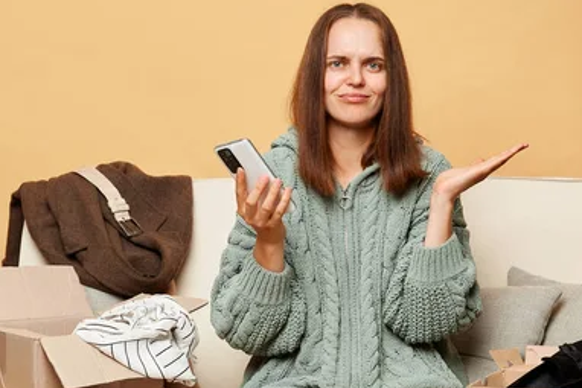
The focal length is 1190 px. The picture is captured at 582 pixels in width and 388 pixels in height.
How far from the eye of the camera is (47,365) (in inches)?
78.0

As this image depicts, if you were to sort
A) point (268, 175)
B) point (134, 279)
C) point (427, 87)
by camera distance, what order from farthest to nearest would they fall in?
point (427, 87)
point (134, 279)
point (268, 175)

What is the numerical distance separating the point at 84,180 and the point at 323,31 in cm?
65

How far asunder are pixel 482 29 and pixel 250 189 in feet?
3.88

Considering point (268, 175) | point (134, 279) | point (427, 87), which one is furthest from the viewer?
point (427, 87)

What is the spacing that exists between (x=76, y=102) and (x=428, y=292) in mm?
1352

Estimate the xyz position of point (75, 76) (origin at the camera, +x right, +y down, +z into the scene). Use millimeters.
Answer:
(-557, -303, 3112)

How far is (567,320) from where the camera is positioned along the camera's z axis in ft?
7.54

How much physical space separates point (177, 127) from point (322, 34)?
0.93m

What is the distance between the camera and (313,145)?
224 centimetres

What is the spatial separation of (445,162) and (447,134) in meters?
0.74

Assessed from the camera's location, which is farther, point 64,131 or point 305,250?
point 64,131

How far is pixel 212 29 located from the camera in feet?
10.1

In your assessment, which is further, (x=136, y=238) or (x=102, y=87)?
(x=102, y=87)

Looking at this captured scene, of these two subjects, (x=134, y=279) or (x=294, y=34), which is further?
(x=294, y=34)

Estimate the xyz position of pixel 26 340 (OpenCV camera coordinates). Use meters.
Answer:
(-0.44, 0.24, 1.99)

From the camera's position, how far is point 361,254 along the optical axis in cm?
221

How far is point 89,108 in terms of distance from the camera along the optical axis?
10.2 ft

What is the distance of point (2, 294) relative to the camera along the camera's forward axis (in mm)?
2231

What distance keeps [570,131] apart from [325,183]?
3.48ft

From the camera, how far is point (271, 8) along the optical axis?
3075 mm

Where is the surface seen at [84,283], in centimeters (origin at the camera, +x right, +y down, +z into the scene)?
(-42, 18, 245)

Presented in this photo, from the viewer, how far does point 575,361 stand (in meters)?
1.89
